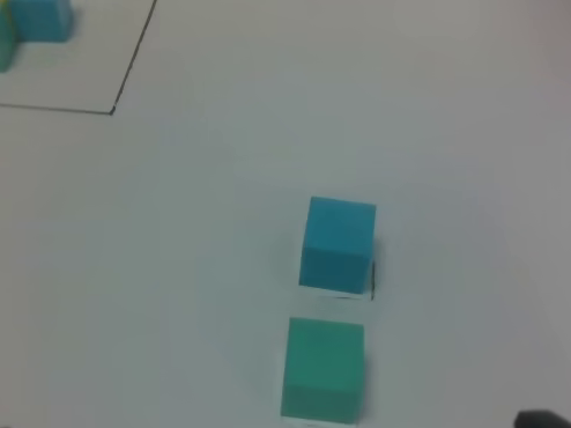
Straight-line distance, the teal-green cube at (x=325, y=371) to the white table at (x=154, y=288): 5.2 in.
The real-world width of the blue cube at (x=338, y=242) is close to 1.6 in.
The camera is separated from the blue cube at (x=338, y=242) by 16.2 in.
